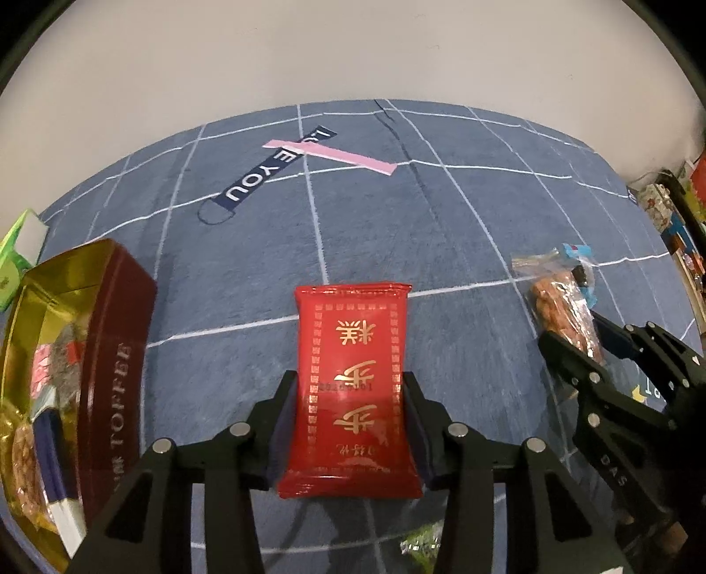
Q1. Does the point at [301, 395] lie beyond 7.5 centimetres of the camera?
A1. Yep.

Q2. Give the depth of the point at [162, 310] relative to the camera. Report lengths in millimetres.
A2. 149

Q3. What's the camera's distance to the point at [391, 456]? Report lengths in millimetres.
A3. 97

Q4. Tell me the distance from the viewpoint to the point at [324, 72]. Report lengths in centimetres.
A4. 24.6

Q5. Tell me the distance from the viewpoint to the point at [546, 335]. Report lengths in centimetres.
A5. 13.2

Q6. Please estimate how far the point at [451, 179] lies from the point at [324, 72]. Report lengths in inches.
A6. 8.6

